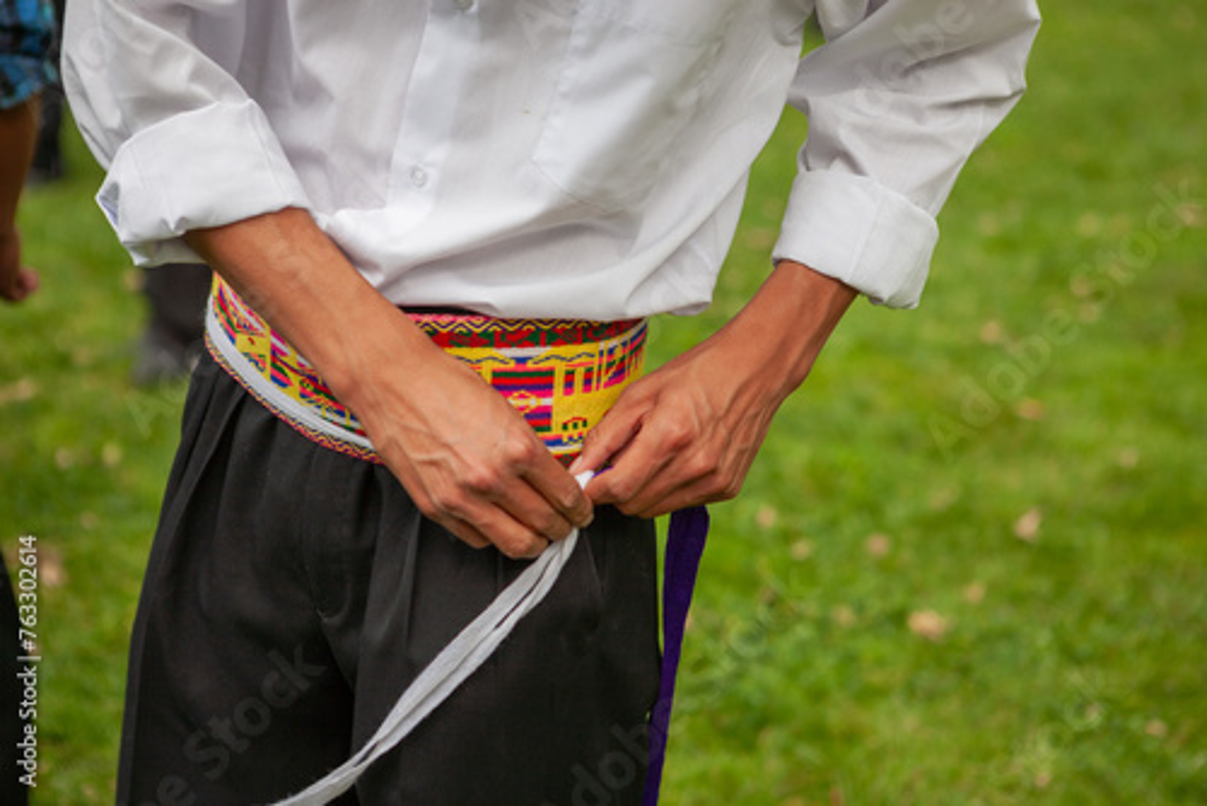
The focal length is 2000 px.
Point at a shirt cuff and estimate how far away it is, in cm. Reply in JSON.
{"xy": [196, 179], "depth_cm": 139.7}
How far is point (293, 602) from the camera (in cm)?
154.8
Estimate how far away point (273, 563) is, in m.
1.544
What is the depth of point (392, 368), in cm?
140.4
